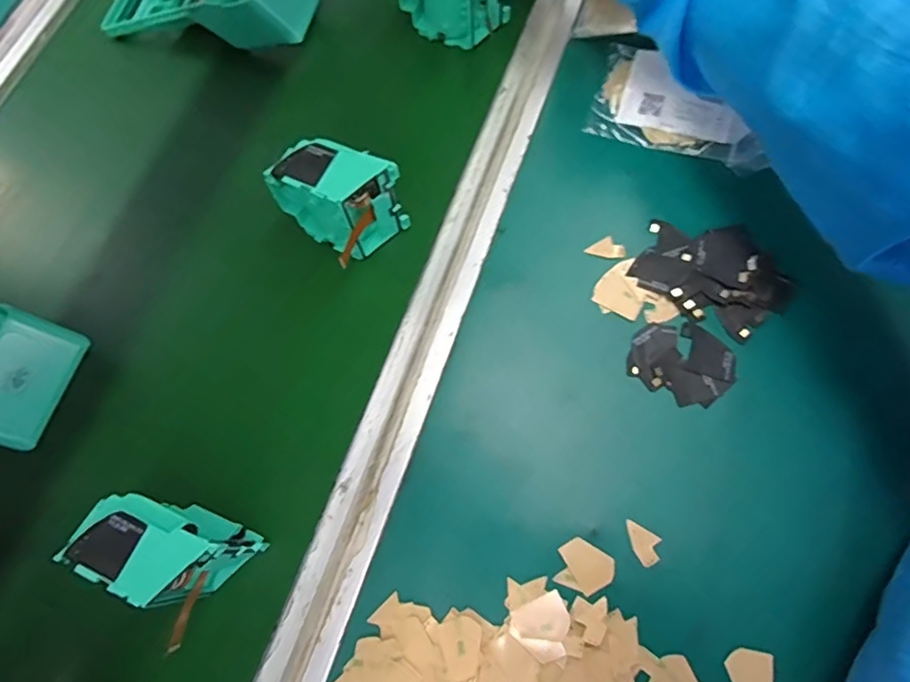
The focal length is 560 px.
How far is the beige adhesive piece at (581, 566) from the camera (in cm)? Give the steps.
Endpoints: (557, 550), (613, 578)
True size ≈ 3.6 cm
Apparent size = √((613 − 557)² + (578 − 550)²) = 63 px
Distance from the camera = focal length × true size / apparent size = 560 × 3.6 / 63 = 32.0 cm
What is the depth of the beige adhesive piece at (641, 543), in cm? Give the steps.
Endpoints: (627, 519), (654, 565)
True size ≈ 3.0 cm
Apparent size = √((654 − 627)² + (565 − 519)²) = 53 px
Distance from the camera = focal length × true size / apparent size = 560 × 3.0 / 53 = 31.7 cm
